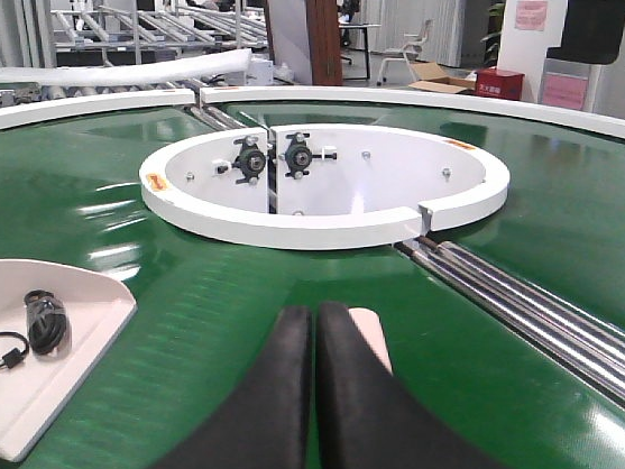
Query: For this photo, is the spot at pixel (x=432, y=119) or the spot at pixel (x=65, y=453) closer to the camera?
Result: The spot at pixel (x=65, y=453) is nearer.
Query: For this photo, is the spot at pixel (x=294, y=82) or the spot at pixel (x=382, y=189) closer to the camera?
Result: The spot at pixel (x=382, y=189) is nearer.
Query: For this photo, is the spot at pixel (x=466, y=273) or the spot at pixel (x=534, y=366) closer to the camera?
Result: The spot at pixel (x=534, y=366) is nearer.
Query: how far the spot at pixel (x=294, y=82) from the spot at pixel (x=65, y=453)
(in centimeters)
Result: Looks like 206.7cm.
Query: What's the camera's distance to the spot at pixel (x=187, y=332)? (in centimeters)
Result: About 56.3cm from the camera.
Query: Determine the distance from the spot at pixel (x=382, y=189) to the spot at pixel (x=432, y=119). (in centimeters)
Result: The distance is about 40.4cm.
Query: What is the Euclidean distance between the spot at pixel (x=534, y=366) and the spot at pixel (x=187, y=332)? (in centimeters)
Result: Around 33.3cm.
